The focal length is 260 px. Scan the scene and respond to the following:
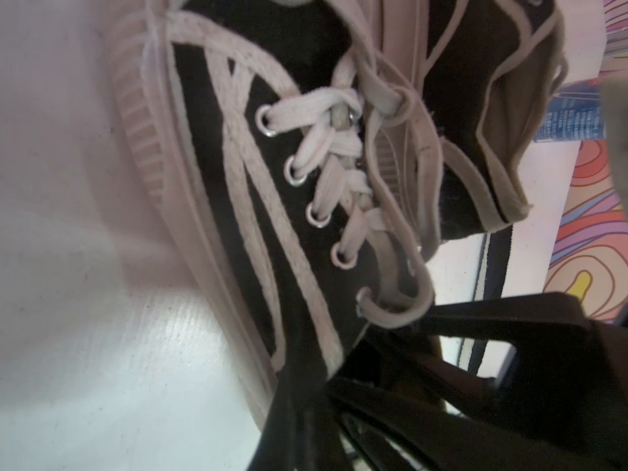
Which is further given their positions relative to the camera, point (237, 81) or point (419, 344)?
point (419, 344)

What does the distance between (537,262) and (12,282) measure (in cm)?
71.0

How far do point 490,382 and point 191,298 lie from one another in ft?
0.474

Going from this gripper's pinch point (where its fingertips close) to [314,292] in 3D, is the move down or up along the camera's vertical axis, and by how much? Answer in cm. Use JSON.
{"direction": "up", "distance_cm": 3.3}

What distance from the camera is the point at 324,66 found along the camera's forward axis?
86mm

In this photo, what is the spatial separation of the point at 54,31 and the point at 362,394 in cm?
15.3

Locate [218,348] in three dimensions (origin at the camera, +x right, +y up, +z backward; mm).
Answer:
(-50, -55, -134)

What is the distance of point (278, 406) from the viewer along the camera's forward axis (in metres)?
0.074

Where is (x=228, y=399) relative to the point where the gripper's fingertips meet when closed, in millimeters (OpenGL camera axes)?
(-40, -36, -48)

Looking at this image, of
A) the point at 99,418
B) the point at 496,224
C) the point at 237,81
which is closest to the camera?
the point at 237,81

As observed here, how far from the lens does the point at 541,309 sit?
0.359ft

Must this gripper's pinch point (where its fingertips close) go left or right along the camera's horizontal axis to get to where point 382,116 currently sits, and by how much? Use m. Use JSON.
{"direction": "right", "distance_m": 0.032}

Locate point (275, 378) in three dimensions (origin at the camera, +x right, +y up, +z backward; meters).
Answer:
(-0.014, -0.047, -0.092)

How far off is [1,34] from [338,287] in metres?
0.122

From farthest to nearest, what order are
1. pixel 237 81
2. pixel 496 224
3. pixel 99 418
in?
pixel 496 224
pixel 99 418
pixel 237 81

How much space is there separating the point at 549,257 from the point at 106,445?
2.538 ft

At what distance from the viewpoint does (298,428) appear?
2.64 inches

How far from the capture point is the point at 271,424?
0.222 feet

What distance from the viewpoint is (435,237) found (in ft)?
0.357

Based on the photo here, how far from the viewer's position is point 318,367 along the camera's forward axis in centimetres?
8.3

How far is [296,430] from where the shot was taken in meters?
0.066

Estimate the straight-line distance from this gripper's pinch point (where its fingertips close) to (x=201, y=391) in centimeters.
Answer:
6.8

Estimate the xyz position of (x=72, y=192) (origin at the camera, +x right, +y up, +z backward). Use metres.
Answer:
(-0.084, 0.014, -0.085)

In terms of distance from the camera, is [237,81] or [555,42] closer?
[237,81]

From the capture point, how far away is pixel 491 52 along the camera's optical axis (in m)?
0.122

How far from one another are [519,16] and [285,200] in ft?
0.433

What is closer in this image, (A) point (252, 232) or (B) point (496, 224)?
(A) point (252, 232)
